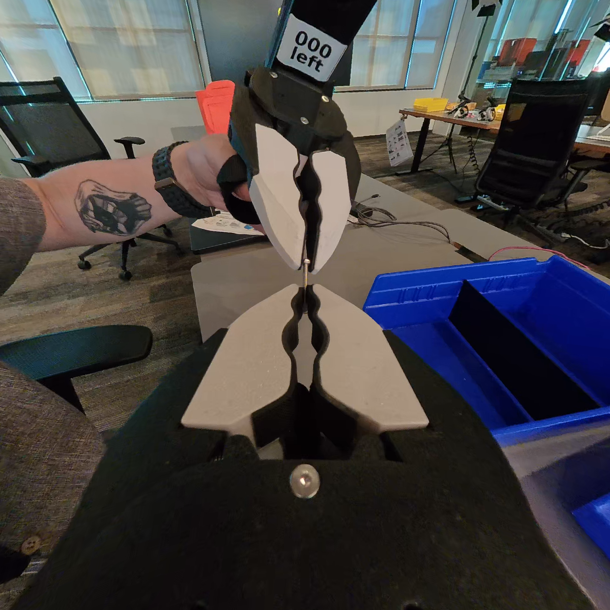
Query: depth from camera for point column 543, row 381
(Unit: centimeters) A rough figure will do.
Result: 28 cm.
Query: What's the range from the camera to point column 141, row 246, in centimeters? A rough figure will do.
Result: 203 cm.
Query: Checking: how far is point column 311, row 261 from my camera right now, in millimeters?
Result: 144 mm.
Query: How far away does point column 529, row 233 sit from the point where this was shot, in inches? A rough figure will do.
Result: 83 in.
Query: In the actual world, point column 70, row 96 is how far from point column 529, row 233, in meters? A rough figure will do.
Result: 3.43 m.
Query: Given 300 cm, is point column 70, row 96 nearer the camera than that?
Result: Yes.
